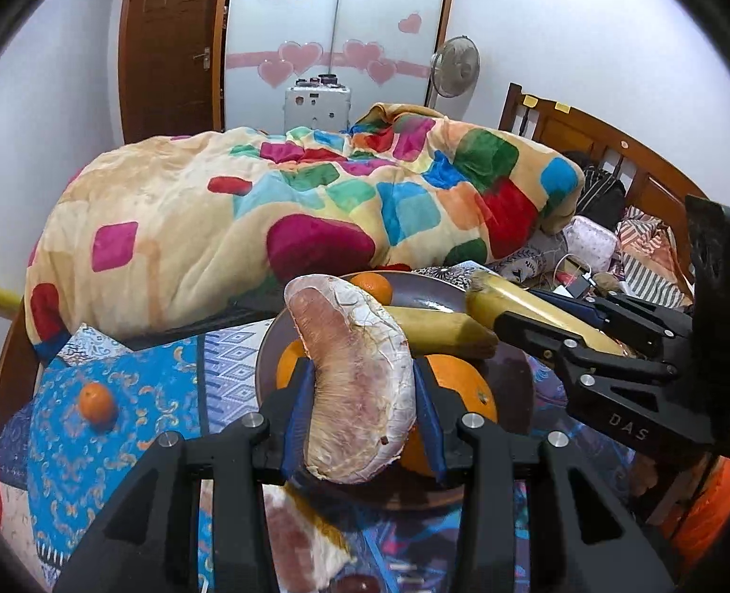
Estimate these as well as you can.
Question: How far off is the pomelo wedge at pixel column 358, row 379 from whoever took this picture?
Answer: 4.5 inches.

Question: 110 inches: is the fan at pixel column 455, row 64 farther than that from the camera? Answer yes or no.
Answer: No.

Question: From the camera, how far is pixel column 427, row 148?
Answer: 27.0 inches.

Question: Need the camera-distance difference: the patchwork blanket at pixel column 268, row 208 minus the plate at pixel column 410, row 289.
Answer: 4.2 inches.

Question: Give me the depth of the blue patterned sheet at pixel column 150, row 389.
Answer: 6.6 inches.

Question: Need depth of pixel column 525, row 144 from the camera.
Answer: 20.1 inches.

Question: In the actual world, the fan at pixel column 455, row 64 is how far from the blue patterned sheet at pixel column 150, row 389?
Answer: 72.8 inches.

